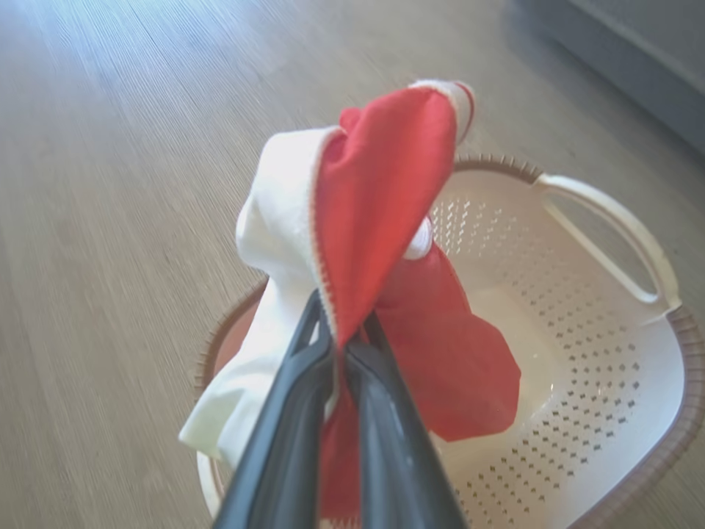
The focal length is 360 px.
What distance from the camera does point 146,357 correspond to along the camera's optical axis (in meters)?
0.463

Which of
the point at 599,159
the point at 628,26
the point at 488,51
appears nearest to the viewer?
the point at 628,26

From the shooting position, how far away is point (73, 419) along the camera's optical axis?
45.7cm

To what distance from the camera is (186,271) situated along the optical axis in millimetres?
496

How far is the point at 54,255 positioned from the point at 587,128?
80.0 centimetres

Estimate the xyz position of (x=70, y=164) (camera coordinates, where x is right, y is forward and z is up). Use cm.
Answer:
(-49.9, 61.9, 17.8)

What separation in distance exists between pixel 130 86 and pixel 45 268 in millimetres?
366

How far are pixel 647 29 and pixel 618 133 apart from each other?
0.192m

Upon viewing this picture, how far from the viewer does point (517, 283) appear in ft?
1.073

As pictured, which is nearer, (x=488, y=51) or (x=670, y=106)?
(x=670, y=106)

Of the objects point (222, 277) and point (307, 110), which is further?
point (307, 110)

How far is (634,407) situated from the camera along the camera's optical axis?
23.8 centimetres

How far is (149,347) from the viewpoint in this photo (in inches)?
18.42

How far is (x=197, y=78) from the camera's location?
2.064 ft

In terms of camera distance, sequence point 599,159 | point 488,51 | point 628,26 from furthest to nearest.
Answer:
point 488,51, point 599,159, point 628,26

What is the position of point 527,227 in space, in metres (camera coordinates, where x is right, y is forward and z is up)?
(0.134, 0.275, 0.029)

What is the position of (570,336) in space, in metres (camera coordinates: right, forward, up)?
(0.180, 0.298, -0.060)

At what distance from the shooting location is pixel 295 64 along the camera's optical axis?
0.596 metres

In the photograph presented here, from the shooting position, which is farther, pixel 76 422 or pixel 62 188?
pixel 62 188

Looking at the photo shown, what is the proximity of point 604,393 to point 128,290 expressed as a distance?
0.561 m

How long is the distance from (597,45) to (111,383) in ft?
2.190

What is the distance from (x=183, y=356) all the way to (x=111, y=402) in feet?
0.363

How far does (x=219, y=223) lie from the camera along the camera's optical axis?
51.2cm
